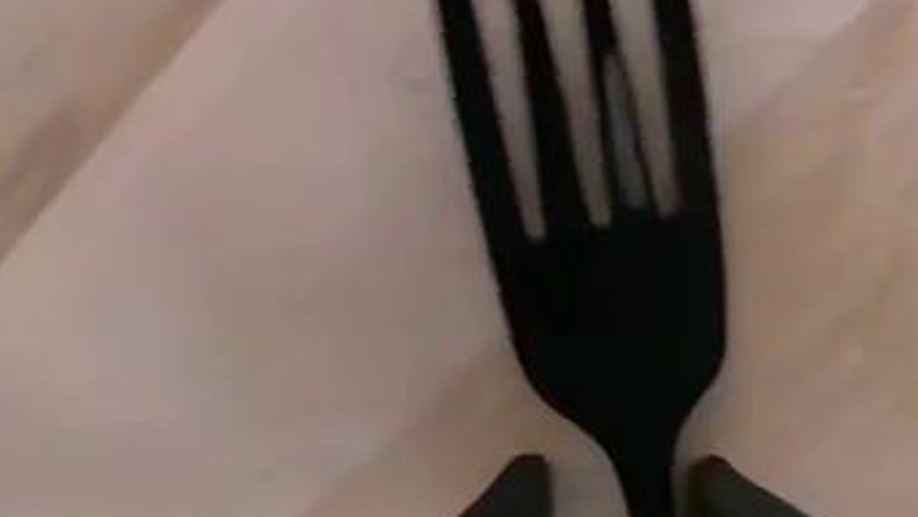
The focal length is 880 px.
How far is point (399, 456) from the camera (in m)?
0.11
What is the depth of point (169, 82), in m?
0.09
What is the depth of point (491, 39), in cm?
8.7
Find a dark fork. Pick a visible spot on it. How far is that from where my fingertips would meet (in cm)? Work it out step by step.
Where the fingertips would meet: pixel (624, 508), depth ~ 11.0 cm
Dark fork: pixel (610, 288), depth ~ 9.7 cm
Ahead = object depth - fingertip depth = 9.7 - 11.0 = -1.3 cm
Right of the fingertips ~ -0.3 cm
Down from the fingertips ~ -2.6 cm
Distance = sqrt(ahead**2 + right**2 + down**2) = sqrt((-1.3)**2 + (-0.3)**2 + (-2.6)**2) = 2.9 cm
